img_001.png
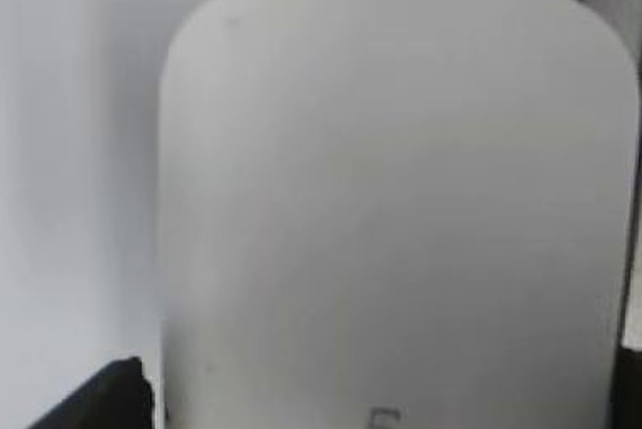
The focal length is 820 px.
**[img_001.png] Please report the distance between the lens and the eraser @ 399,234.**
Roughly 10.7 centimeters.

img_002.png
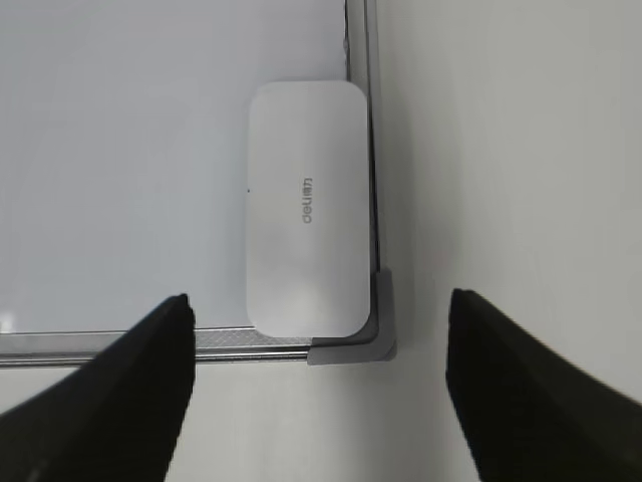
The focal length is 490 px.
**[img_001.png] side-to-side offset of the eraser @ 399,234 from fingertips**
0.3 centimeters right.

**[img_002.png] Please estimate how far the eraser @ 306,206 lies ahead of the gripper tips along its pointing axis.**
Roughly 13.0 centimeters.

